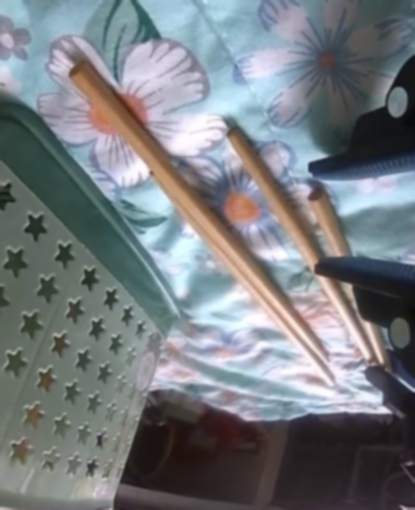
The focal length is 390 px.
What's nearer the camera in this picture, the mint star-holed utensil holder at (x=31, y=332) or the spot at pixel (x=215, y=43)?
the spot at pixel (x=215, y=43)
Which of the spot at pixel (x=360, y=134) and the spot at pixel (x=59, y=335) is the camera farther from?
the spot at pixel (x=59, y=335)
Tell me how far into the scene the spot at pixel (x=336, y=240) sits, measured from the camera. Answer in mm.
approx. 154 mm
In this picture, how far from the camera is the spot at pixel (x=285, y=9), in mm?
approx. 81 mm
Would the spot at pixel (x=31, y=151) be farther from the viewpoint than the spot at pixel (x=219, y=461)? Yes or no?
no
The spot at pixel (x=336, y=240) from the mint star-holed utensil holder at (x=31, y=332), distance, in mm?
approx. 127 mm
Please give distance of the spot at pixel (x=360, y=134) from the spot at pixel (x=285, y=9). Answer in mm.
approx. 37 mm
